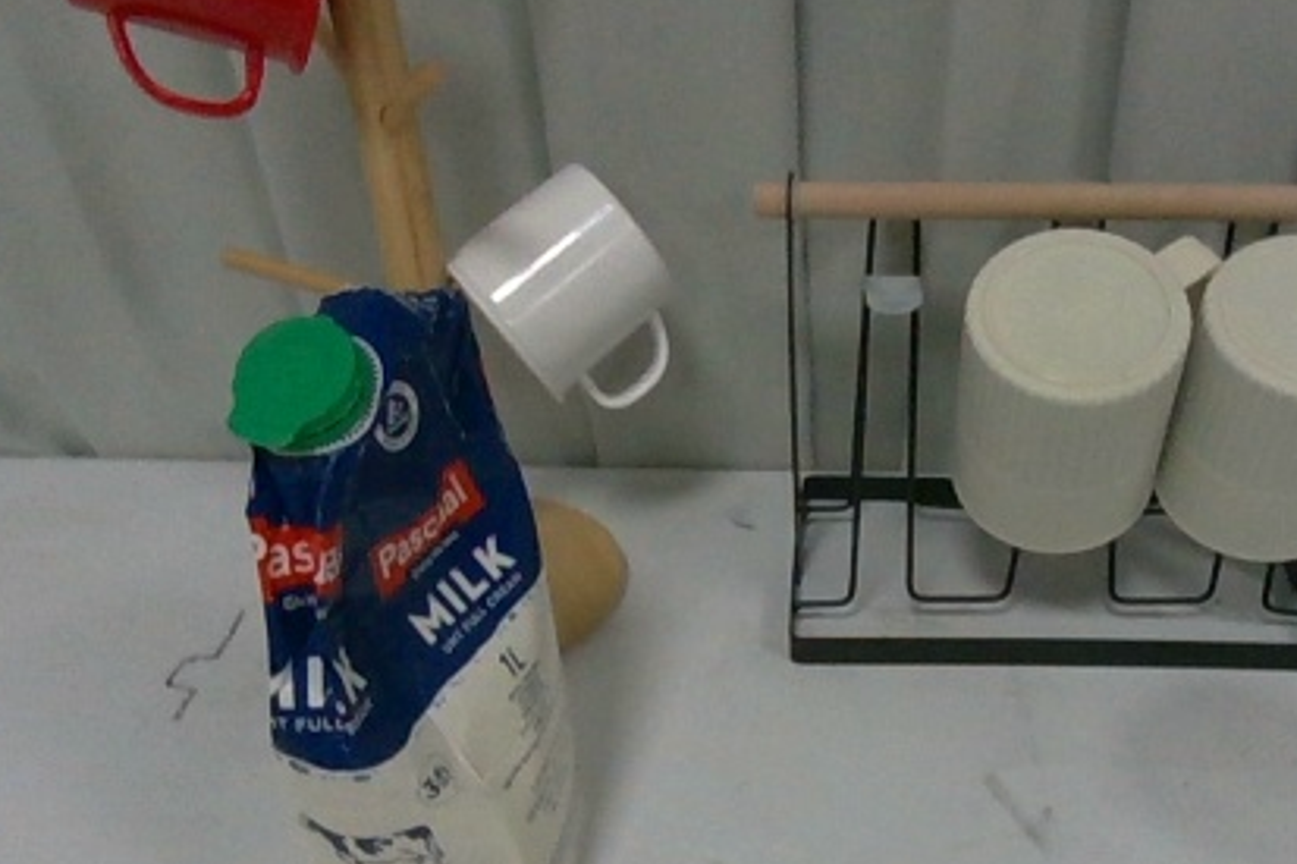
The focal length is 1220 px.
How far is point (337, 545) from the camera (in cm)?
29.5
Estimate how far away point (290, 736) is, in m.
0.307
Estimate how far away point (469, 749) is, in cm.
34.0
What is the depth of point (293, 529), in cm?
29.4
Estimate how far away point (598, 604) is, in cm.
53.7
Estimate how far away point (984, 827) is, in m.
0.442
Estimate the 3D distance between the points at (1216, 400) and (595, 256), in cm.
24.4
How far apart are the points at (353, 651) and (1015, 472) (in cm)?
23.6
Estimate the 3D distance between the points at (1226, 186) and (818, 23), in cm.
17.7
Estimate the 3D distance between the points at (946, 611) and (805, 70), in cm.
23.7
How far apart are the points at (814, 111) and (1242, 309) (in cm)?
20.5
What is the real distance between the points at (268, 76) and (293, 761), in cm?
22.8
